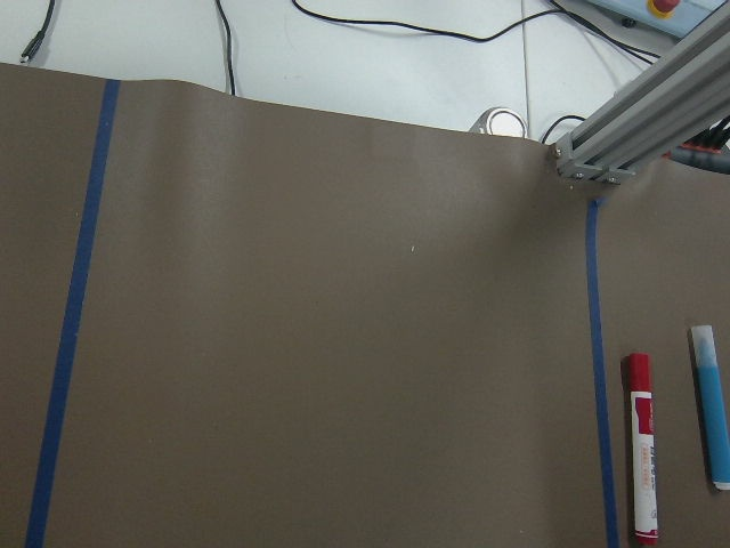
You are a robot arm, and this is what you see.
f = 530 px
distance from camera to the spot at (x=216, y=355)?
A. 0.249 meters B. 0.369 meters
B
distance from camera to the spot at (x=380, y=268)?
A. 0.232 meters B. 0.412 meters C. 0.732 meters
B
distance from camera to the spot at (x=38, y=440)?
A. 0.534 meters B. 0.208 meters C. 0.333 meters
C
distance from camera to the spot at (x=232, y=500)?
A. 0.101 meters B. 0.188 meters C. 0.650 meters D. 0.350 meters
D
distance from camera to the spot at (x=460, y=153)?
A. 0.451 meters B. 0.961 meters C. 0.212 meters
A
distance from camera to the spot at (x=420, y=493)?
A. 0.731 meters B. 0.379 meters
B
